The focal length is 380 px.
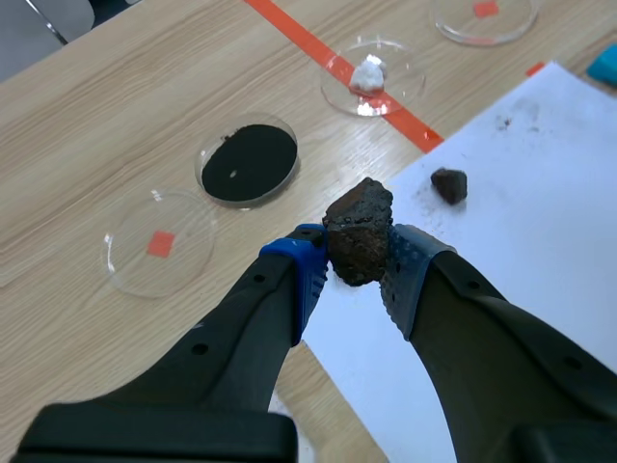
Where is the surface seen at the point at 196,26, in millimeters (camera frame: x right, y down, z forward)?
(-127, -232, 410)

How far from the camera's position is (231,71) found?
1.216ft

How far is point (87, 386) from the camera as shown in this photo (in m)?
0.260

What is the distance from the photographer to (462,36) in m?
0.343

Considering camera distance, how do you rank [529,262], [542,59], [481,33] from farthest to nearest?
[481,33]
[542,59]
[529,262]

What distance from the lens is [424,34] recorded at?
35.2 cm

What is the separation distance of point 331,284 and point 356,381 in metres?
0.066

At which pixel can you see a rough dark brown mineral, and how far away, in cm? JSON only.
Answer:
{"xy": [360, 231], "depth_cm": 13.4}

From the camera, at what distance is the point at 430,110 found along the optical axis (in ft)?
1.031

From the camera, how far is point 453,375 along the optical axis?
10.3cm

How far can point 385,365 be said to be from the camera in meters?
0.236

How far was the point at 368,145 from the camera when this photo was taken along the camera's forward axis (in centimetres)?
30.9

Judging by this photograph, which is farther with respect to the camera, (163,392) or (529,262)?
(529,262)

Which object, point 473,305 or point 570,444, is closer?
point 570,444

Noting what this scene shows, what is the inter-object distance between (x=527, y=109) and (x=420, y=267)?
257mm

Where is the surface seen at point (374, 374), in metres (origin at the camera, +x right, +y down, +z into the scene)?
(0.039, 0.084, 0.234)

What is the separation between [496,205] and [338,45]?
215 mm

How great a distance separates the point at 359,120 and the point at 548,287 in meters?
0.191
